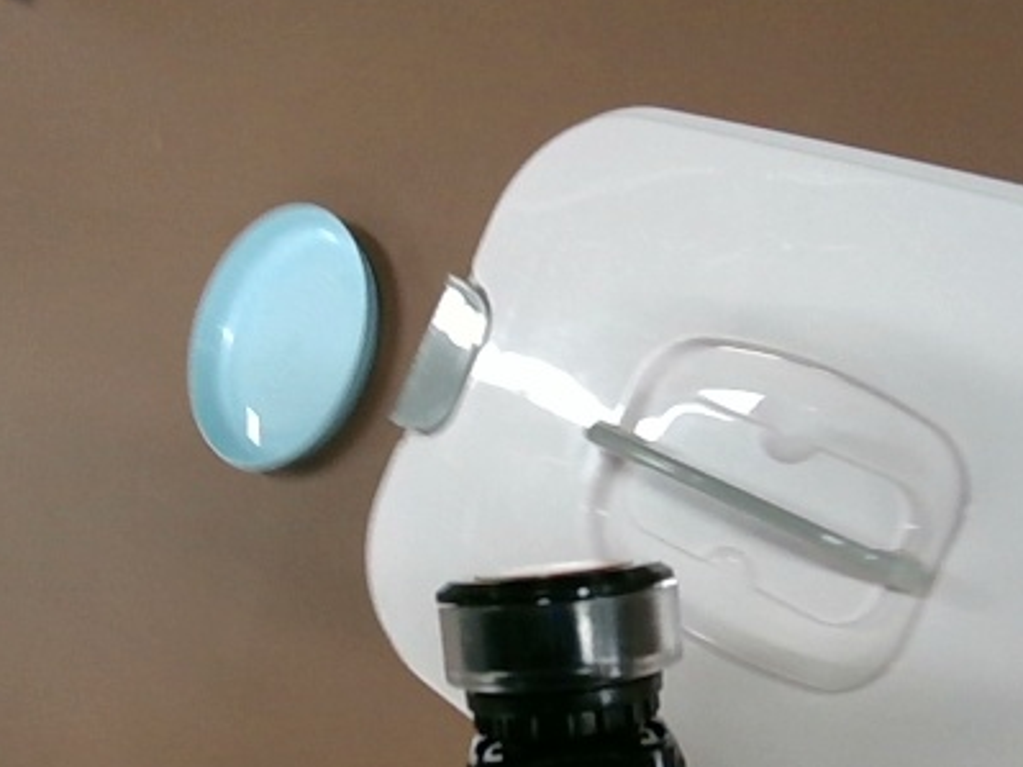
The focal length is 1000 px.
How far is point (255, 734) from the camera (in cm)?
64.5
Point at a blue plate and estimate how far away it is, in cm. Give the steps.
Position in the image: (280, 350)
Edges: (241, 467), (326, 212)
Apparent size = sqrt((326 - 241)^2 + (467 - 212)^2) = 269 px
Real size ≈ 18.1 cm
Depth = focal length * real size / apparent size = 1000 * 18.1 / 269 = 67.3 cm
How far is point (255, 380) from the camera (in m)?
0.68
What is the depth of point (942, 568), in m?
0.29
